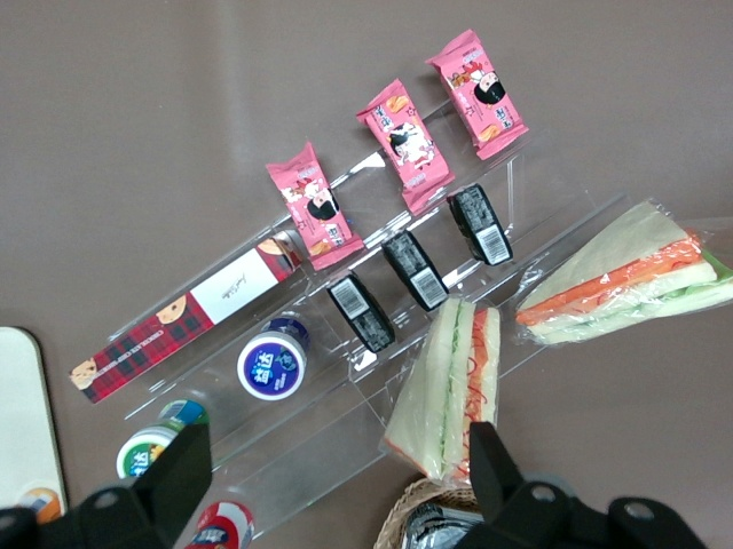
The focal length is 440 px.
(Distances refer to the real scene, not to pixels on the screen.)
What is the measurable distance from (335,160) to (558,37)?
29.7 cm

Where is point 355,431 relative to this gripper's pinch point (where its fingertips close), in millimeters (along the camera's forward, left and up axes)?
(387, 10, -140)

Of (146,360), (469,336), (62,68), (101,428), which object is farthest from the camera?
(101,428)

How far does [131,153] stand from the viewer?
50.8 cm

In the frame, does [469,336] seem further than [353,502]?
No

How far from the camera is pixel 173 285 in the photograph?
1.724ft

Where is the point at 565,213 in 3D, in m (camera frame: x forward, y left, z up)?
(0.531, -0.234, 0.075)

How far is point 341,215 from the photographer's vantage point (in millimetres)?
457

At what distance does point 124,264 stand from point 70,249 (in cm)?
6.5

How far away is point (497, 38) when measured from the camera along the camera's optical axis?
0.51m

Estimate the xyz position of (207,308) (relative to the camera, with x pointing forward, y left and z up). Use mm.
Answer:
(418, 155, -31)

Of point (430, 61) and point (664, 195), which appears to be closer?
point (430, 61)

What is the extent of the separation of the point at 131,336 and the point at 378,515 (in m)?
0.38

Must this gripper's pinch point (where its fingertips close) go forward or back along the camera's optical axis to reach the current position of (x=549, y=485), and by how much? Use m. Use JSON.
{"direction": "back", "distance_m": 0.058}

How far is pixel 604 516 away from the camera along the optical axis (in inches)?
3.79

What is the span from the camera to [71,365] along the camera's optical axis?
20.93 inches

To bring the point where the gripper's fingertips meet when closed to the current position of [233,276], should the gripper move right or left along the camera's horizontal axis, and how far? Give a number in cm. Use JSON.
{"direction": "left", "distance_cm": 12.0}

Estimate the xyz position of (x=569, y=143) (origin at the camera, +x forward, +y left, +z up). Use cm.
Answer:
(52.2, -23.6, 15.7)

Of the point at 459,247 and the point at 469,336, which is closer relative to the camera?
the point at 469,336

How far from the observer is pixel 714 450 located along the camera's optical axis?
0.57 m

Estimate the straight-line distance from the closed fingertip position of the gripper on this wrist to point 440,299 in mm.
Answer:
251

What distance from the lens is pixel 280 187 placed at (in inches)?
17.76

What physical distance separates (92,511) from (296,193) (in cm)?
38.5

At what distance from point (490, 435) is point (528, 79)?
0.50m

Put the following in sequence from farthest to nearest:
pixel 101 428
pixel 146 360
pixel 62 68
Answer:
pixel 101 428
pixel 62 68
pixel 146 360

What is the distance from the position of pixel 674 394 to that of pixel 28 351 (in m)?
0.80

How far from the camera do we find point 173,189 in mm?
514
